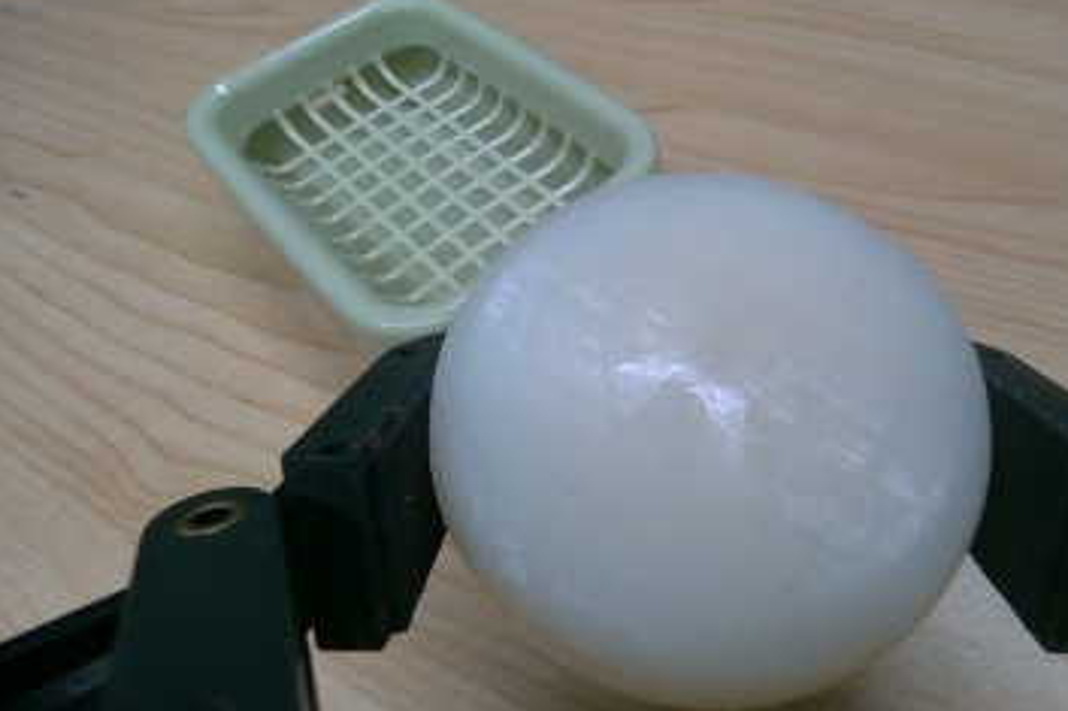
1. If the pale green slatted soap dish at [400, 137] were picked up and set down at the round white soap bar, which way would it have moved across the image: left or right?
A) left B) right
B) right
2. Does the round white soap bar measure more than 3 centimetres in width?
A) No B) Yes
B) Yes
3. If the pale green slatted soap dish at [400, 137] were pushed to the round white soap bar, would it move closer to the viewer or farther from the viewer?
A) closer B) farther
A) closer
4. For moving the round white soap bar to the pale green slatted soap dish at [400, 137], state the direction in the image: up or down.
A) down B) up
B) up
